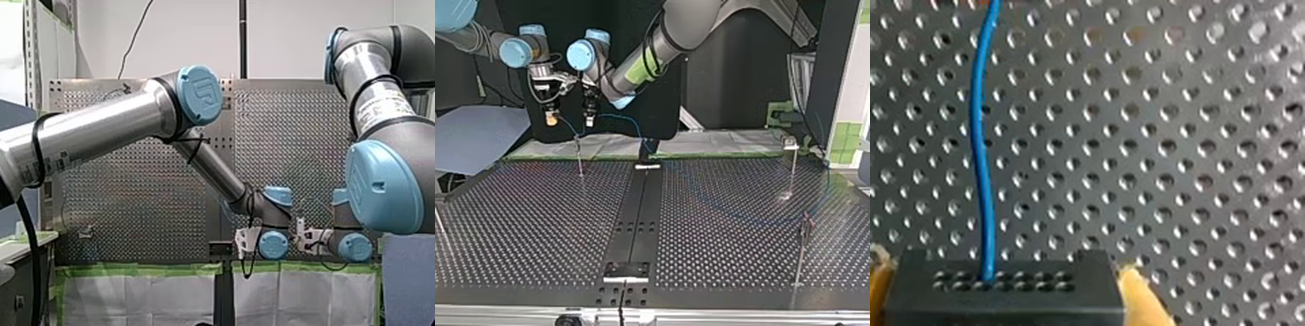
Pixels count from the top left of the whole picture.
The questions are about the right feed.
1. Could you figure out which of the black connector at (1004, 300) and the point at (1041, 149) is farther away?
The point at (1041, 149).
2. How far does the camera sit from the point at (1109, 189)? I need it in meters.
0.376 meters.
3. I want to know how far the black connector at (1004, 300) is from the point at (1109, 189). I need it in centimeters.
26.7 centimeters.
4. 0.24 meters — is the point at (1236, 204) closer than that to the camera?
Nope.
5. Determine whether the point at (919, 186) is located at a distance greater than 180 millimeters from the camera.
Yep.
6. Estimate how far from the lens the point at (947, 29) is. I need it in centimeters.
34.9 centimeters.
